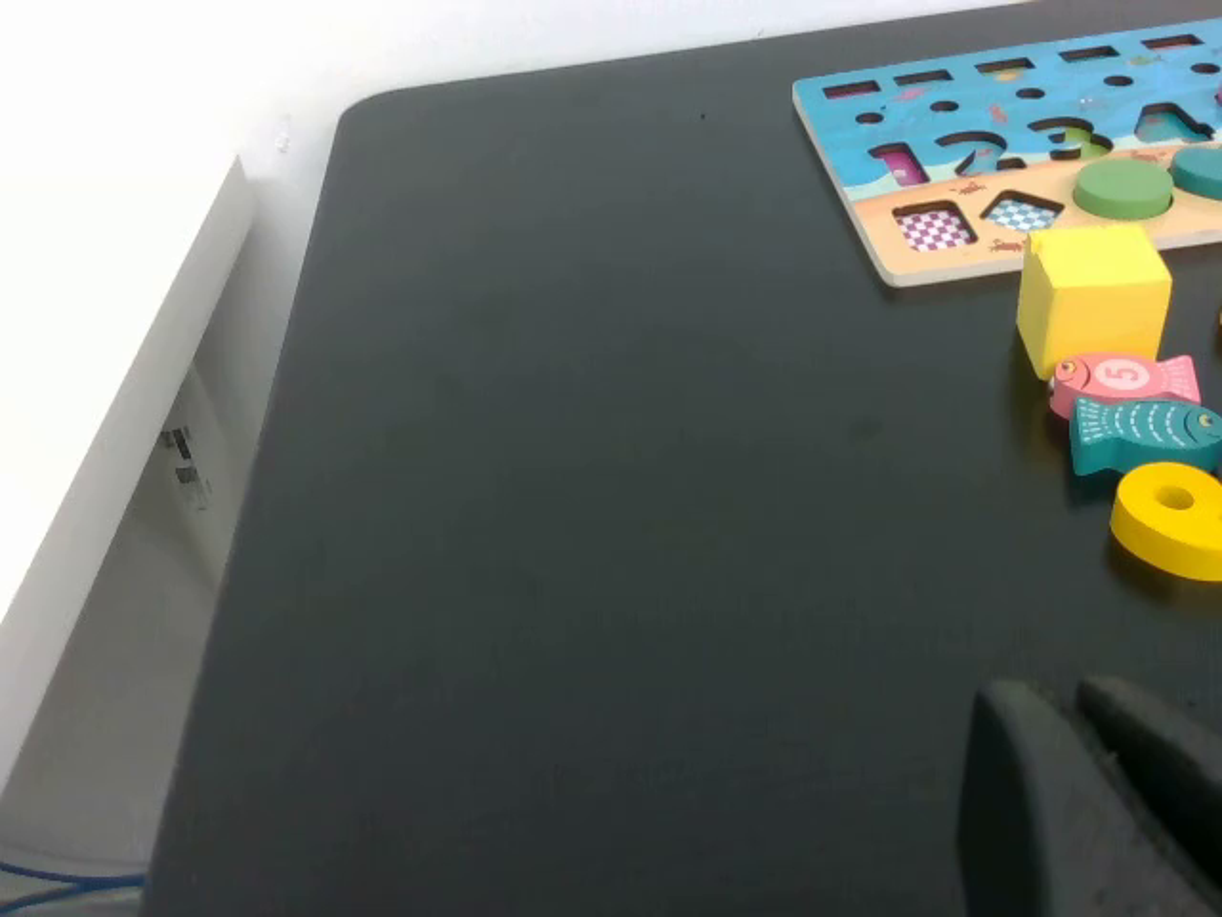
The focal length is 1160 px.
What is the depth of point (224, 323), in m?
0.68
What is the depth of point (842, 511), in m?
0.33
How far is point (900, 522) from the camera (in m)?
0.33
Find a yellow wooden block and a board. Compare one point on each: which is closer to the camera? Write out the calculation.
Yellow wooden block: pixel (1096, 281), depth ≈ 35.1 cm
Board: pixel (951, 157), depth ≈ 49.3 cm
Depths: 35.1 < 49.3
Closer to the camera: yellow wooden block
